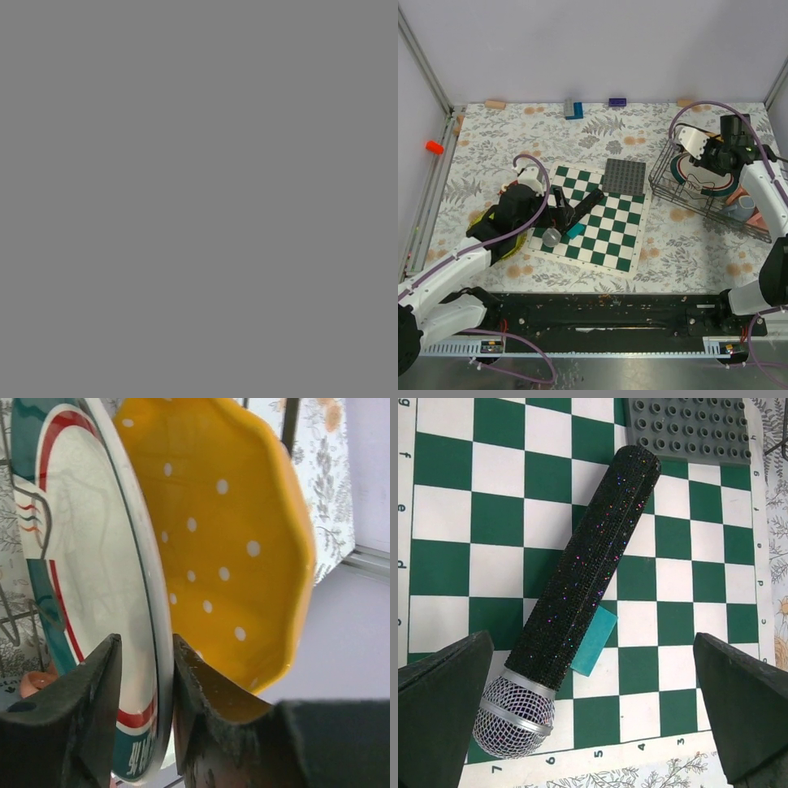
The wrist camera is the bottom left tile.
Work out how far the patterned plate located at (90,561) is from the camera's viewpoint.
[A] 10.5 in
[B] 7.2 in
B
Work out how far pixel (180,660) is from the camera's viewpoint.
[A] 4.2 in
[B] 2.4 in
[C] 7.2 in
A
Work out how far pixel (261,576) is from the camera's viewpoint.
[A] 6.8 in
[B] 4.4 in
A
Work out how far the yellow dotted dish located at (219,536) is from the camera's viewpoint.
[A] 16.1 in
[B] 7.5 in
B
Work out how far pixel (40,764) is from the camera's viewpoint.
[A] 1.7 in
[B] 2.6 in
A
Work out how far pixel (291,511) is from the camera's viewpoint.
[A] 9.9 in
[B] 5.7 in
B
